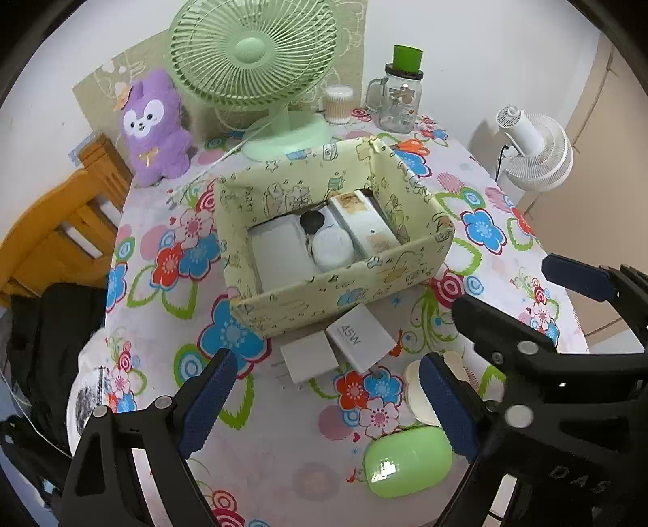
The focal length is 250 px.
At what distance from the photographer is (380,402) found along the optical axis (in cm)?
22.4

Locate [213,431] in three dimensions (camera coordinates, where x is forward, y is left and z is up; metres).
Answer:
(0.209, 0.120, -0.158)

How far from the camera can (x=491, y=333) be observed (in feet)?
0.25

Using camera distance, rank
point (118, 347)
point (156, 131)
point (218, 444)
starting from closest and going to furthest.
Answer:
point (218, 444) → point (118, 347) → point (156, 131)

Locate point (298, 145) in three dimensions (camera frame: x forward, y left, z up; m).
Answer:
(0.376, 0.047, 0.233)

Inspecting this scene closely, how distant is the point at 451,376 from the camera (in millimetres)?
85

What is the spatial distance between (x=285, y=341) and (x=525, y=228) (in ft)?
1.39

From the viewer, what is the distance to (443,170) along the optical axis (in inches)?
14.69

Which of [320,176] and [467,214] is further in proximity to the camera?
[467,214]

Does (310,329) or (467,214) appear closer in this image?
(310,329)

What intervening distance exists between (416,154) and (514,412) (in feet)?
1.49

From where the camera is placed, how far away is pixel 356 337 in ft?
0.75

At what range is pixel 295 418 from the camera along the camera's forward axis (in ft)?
0.72

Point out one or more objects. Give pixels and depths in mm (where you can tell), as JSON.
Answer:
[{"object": "dark bag", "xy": [52, 324]}, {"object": "small white block", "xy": [310, 356], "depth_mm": 223}]

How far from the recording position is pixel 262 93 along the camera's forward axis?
0.781 ft

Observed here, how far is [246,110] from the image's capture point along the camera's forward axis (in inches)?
10.88

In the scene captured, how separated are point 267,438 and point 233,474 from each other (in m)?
0.06

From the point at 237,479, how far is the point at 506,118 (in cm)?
93.3
